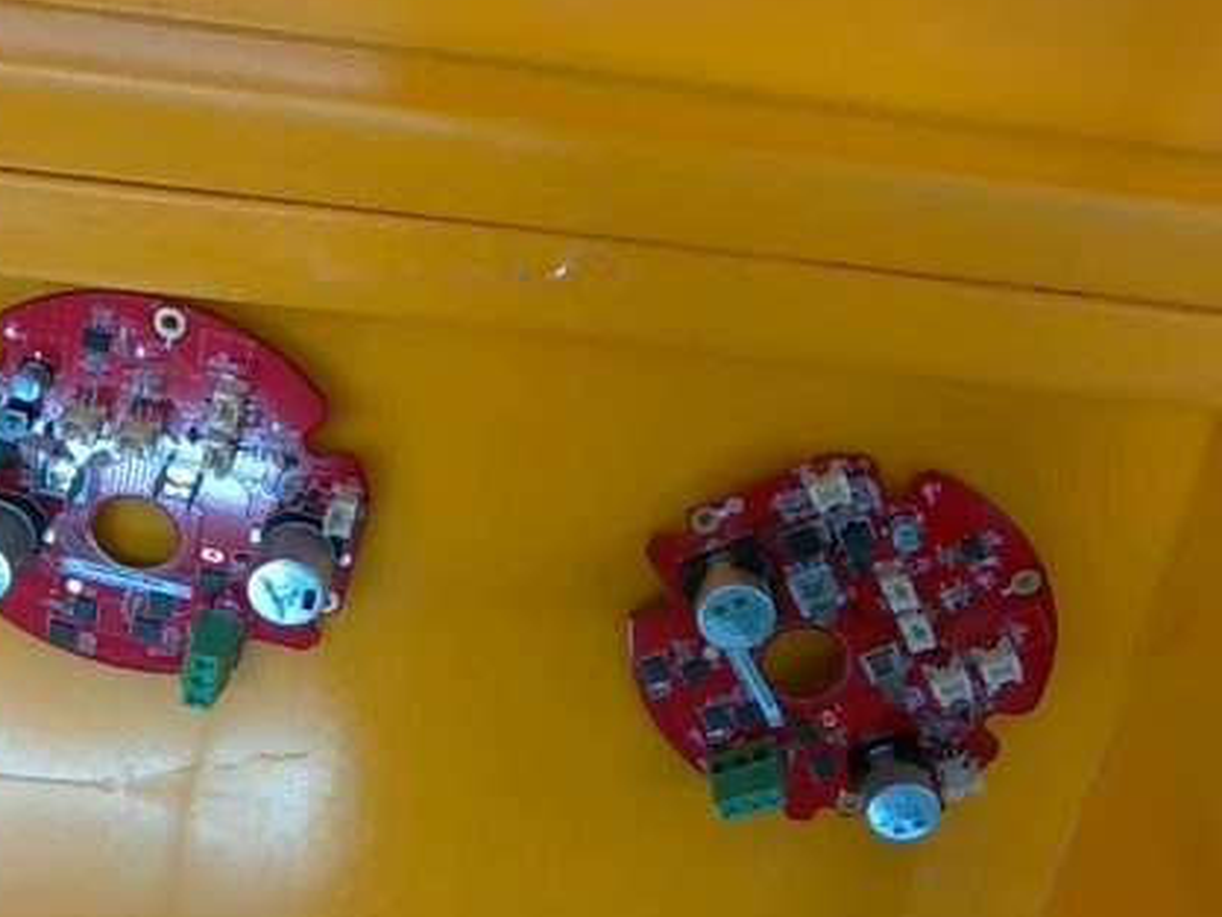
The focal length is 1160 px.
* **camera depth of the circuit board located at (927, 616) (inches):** 9.7
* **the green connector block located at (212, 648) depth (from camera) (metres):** 0.245
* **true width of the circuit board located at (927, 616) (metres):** 0.091
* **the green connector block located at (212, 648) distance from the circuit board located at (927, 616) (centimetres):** 15.3
